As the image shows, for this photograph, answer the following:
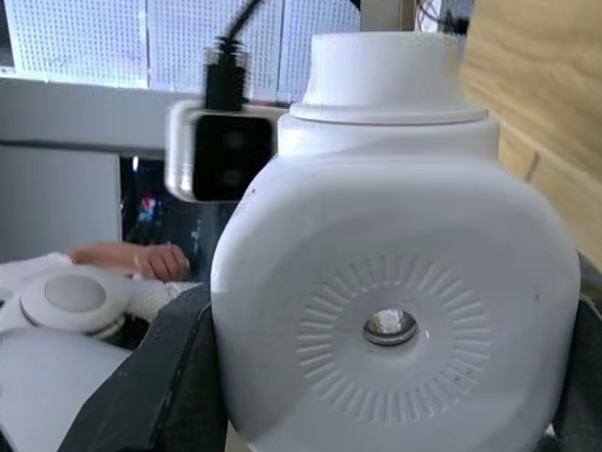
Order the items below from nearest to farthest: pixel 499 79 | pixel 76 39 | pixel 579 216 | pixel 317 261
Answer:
pixel 317 261, pixel 579 216, pixel 499 79, pixel 76 39

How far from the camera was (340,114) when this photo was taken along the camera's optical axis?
0.076m

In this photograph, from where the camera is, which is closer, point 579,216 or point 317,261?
point 317,261

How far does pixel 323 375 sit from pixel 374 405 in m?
0.010

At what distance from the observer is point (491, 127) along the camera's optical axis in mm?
76

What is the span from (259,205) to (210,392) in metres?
0.030

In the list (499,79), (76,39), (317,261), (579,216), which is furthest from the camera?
(76,39)

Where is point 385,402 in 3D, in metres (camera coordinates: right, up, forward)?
(0.014, -0.030, 0.083)

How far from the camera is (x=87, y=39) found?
142.5 cm

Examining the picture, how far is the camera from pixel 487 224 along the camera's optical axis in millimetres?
71

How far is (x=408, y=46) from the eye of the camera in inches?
2.87

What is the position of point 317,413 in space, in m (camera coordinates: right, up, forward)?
(0.003, -0.031, 0.084)

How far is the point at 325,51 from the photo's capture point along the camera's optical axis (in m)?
0.080

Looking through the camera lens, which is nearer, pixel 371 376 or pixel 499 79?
pixel 371 376

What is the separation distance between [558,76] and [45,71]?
1.431 meters

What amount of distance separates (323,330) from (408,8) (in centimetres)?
5.7

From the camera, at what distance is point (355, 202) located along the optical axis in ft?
0.236

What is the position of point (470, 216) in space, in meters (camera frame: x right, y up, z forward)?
(0.024, 0.001, 0.071)

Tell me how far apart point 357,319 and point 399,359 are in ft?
0.035

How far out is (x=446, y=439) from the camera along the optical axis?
0.082 metres

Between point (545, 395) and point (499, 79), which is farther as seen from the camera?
point (499, 79)

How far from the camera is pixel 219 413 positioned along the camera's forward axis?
8.5cm
